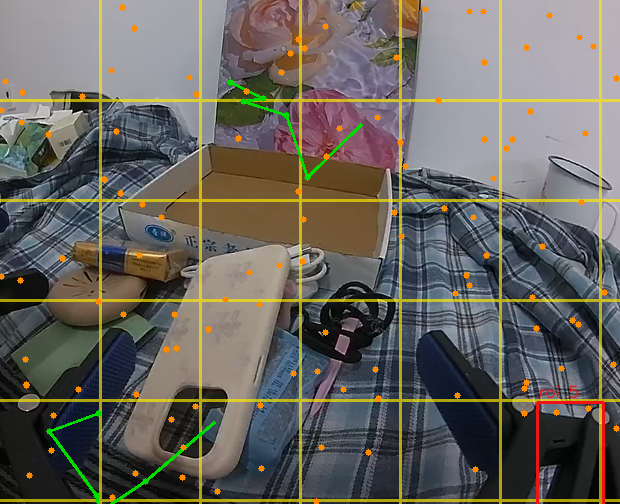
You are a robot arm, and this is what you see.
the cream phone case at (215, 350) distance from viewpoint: 160 mm
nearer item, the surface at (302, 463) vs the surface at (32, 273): the surface at (32, 273)
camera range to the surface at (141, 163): 435 mm
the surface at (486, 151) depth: 443 mm
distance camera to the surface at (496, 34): 345 mm
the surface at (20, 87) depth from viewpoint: 606 mm
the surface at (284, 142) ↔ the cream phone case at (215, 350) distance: 363 mm
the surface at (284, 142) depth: 458 mm
